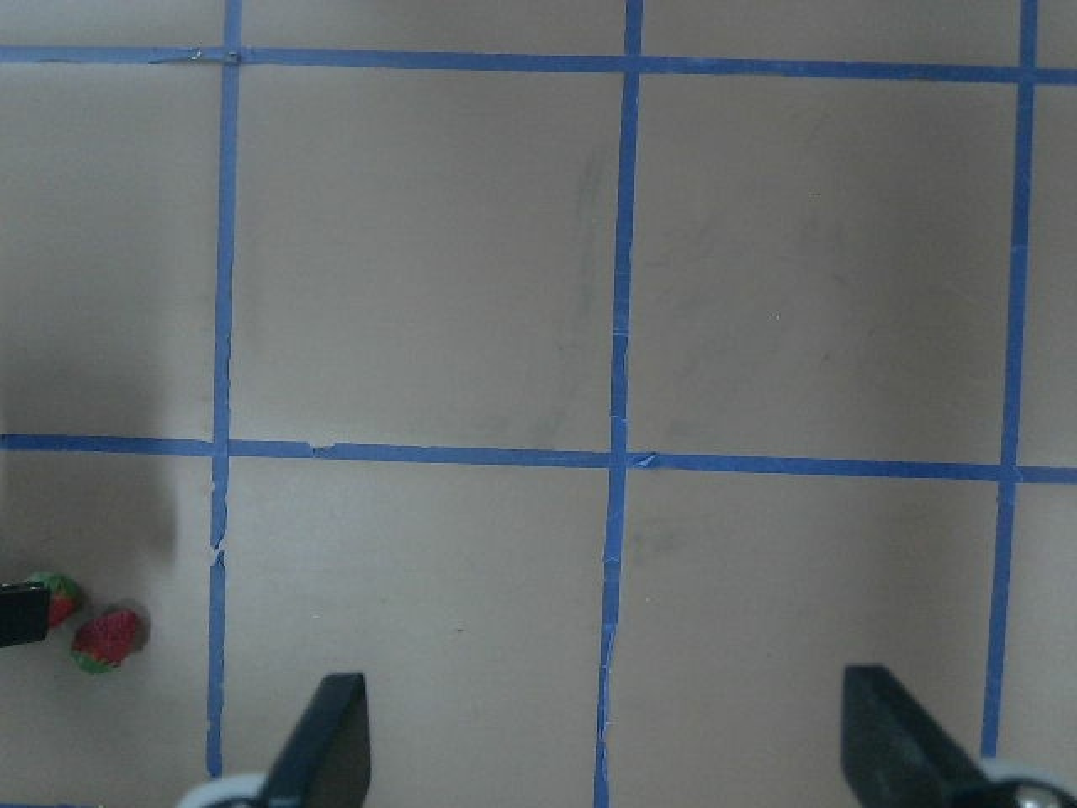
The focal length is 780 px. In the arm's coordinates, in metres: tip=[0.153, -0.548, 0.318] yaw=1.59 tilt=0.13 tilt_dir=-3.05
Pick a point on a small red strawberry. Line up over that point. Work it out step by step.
Small red strawberry: at (103, 643)
Where the gripper would land: (572, 513)
Gap right in the picture ≈ -0.279 m
Gap up in the picture ≈ -0.070 m
Picture right, in the arm's axes = (cos(yaw), sin(yaw)) = (cos(1.59), sin(1.59)) = (-0.019, 1.000)
Picture up, in the arm's axes = (-sin(yaw), cos(yaw)) = (-1.000, -0.019)
Move = gap right * picture right + gap up * picture up = -0.279 * (-0.019, 1.000) + (-0.070) * (-1.000, -0.019) = (0.075, -0.278) m
New position = tip + move = (0.153, -0.548) + (0.075, -0.278) = (0.228, -0.826) m
Length of the move = sqrt(0.075^2 + (-0.278)^2) = 0.288 m
Already lined up (within 0.02 m)? 0.288 >= 0.02, so no
